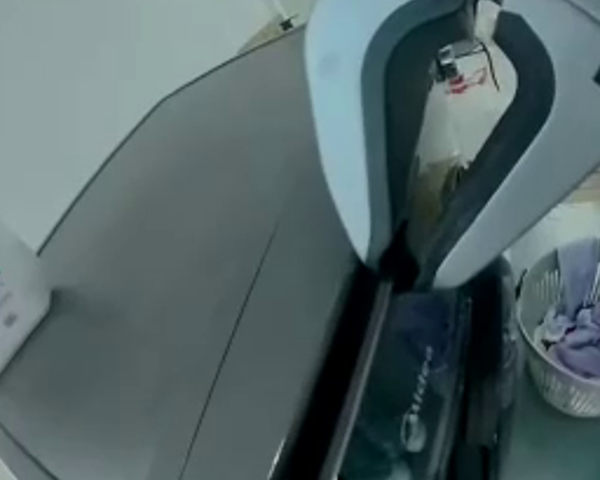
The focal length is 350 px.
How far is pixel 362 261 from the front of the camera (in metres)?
0.143

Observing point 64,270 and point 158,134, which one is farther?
point 158,134

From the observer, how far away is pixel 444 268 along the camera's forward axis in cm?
11.8

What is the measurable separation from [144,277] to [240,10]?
1883 millimetres

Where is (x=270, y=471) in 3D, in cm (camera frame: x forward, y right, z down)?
(10.3, -1.1, 7.8)

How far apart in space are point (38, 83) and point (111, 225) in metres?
0.833

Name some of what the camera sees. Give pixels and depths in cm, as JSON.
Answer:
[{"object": "top panel", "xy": [362, 338], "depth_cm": 13.3}]

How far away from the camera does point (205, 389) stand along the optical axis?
137 mm

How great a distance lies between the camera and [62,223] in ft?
1.534

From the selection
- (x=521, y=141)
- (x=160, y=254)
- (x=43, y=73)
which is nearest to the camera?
(x=521, y=141)

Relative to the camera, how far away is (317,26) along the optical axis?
105 millimetres

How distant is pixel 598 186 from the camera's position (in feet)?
3.652

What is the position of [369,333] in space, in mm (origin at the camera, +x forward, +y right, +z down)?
(133, 27, 36)

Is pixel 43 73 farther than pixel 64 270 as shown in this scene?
Yes

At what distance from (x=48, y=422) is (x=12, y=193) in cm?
80.6

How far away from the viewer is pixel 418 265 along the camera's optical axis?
4.93 inches

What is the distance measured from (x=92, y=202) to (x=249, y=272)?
0.354 meters

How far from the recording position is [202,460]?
0.386ft
